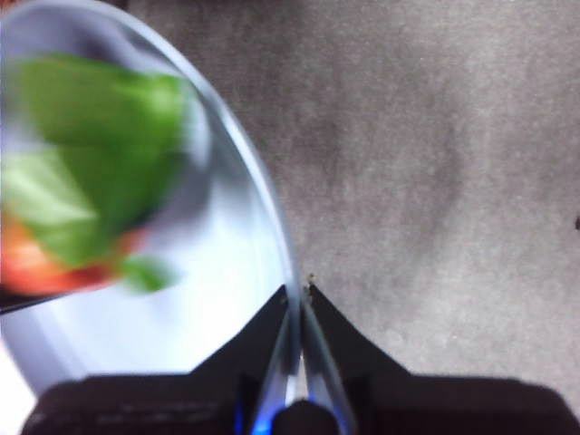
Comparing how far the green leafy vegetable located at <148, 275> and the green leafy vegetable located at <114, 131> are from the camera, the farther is the green leafy vegetable located at <148, 275>.
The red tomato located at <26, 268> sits 15.0 cm from the camera.
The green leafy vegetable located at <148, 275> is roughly 1.8 cm across.
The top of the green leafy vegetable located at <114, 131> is 12.5 cm above the floor.
